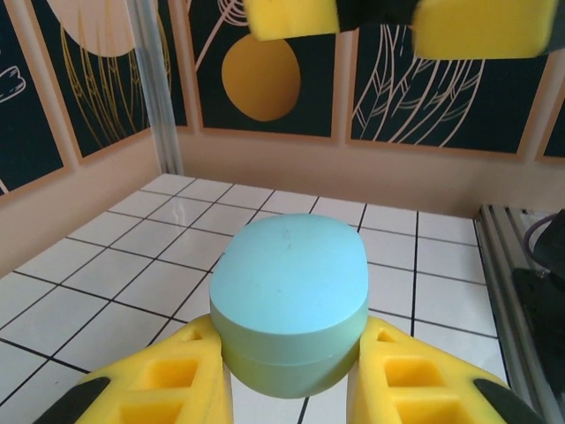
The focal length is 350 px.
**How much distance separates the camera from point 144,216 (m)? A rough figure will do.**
0.69 m

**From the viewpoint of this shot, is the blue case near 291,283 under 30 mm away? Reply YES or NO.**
NO

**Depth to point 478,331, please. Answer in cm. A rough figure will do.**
43 cm

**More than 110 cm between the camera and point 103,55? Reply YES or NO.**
NO

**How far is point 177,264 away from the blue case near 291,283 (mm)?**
511 mm

